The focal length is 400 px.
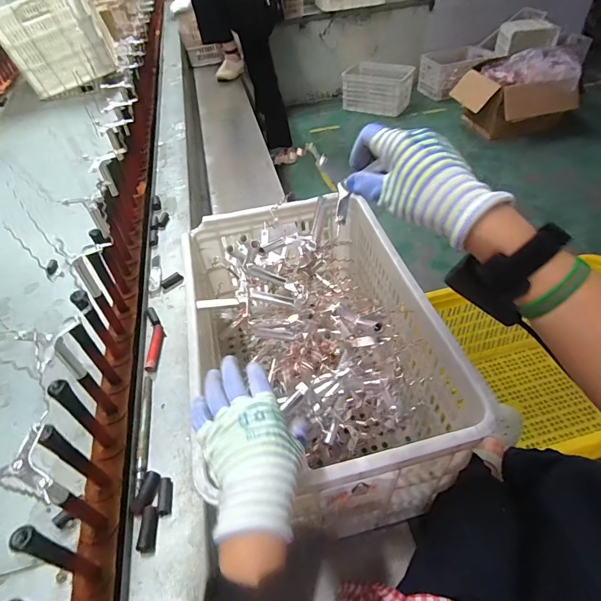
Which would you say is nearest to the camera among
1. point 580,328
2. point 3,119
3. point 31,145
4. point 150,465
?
point 580,328

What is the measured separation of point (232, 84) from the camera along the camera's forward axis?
2.389 m

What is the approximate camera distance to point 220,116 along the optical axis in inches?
79.14

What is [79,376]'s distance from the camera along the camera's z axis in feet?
1.690

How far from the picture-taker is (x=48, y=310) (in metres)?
0.795

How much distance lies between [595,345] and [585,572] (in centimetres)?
32.6

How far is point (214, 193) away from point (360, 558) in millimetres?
1211

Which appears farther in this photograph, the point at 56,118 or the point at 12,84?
the point at 12,84

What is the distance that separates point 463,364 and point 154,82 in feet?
6.232

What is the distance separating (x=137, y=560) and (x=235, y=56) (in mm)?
2708

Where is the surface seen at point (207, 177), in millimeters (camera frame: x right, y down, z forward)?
(-354, -471, 1518)

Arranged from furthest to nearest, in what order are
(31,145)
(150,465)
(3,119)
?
(3,119) > (31,145) > (150,465)

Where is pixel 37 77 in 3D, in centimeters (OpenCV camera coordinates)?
(-110.7, -93.7, 167.4)

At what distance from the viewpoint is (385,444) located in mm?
727

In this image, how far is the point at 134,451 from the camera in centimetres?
55.3

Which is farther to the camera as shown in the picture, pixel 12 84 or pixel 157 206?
pixel 12 84

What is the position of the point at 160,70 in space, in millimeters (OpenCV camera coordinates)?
(-670, -1104, 1908)

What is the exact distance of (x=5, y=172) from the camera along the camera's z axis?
128.1 cm

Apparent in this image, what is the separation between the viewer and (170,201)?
3.417ft

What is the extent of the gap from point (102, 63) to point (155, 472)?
6.166ft

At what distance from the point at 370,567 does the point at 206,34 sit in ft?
9.149

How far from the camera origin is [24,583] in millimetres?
473

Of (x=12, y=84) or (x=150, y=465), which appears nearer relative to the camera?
(x=150, y=465)
